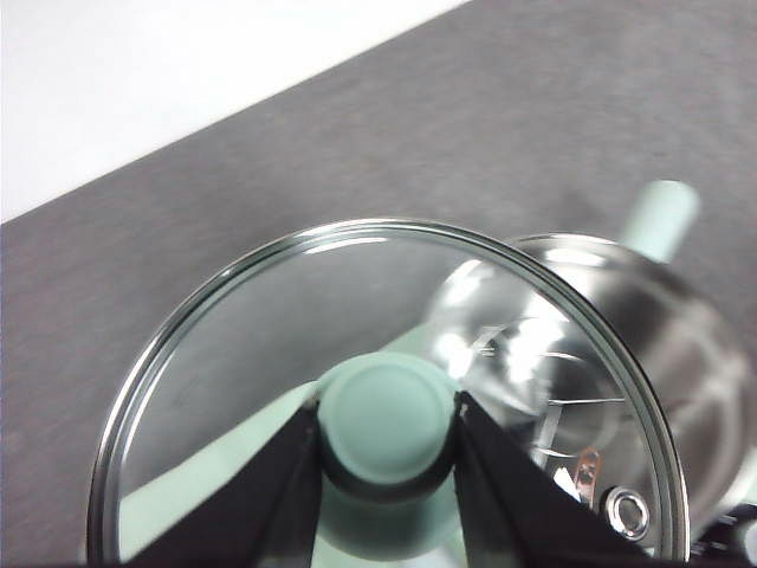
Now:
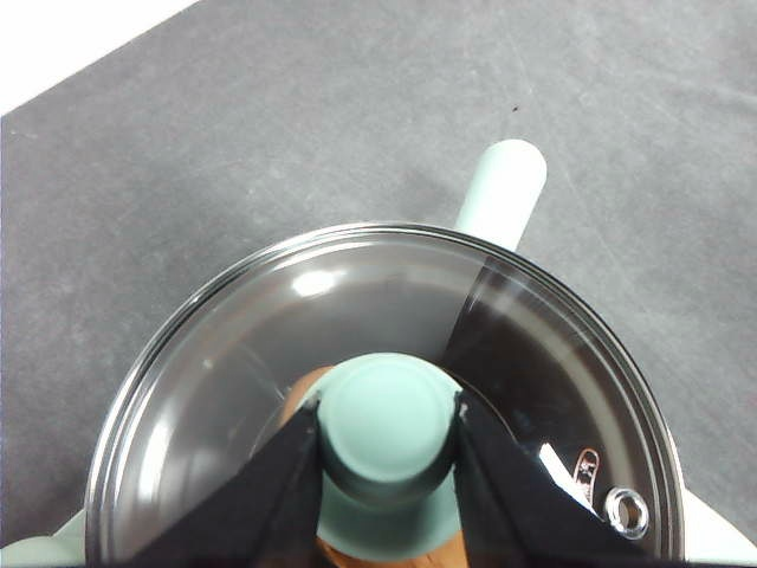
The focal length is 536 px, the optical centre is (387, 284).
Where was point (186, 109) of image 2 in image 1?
[393, 118]
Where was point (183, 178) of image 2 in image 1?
[388, 170]
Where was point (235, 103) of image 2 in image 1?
[431, 118]
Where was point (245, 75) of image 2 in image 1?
[440, 96]
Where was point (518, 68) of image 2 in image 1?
[667, 120]
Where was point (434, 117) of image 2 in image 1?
[591, 151]
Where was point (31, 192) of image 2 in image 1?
[276, 164]
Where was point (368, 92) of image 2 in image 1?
[537, 124]
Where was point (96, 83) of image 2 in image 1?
[325, 88]
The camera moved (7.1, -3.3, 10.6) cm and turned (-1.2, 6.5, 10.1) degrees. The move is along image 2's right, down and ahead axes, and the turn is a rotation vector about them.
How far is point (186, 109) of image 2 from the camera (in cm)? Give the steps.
Match in image 1: (393, 118)
Lens distortion: small
Without the rotation = (393, 118) rotated by (1.2, -6.5, -10.1) degrees = (301, 111)
Disparity in x = 301 - 186 = 115 px
Pixels from centre = 301 - 387 = -86 px
Depth = (focal length * move right - pixels from centre * move ahead) / disparity = (536 * 7.1 - (-86) * 10.6) / 115 = (3805.6 - (-911.6)) / 115 = 4717.2 / 115 = 41.0 cm
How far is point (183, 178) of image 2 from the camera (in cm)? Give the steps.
Match in image 1: (388, 170)
Lens distortion: small
Without the rotation = (388, 170) rotated by (1.2, -6.5, -10.1) degrees = (306, 164)
Disparity in x = 306 - 183 = 123 px
Pixels from centre = 306 - 387 = -81 px
Depth = (focal length * move right - pixels from centre * move ahead) / disparity = (536 * 7.1 - (-81) * 10.6) / 123 = (3805.6 - (-858.6)) / 123 = 4664.2 / 123 = 37.9 cm
